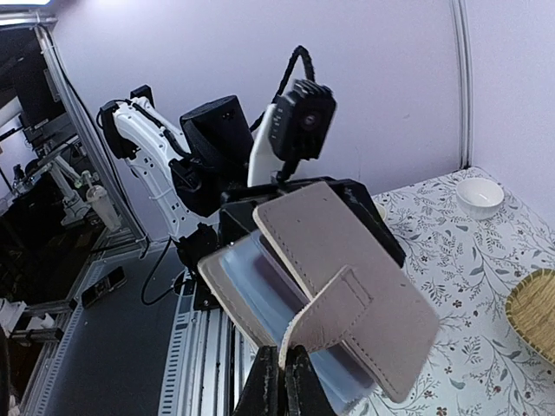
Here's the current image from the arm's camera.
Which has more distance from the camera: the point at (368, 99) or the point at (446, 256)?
point at (368, 99)
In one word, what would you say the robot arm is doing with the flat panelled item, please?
Holding
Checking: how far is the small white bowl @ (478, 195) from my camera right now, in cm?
59.6
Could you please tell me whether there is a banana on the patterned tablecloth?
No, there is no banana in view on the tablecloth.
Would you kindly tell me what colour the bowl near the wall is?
The bowl near the wall is white.
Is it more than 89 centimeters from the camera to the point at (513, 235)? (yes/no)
No
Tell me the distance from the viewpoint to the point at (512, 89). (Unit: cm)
49.9
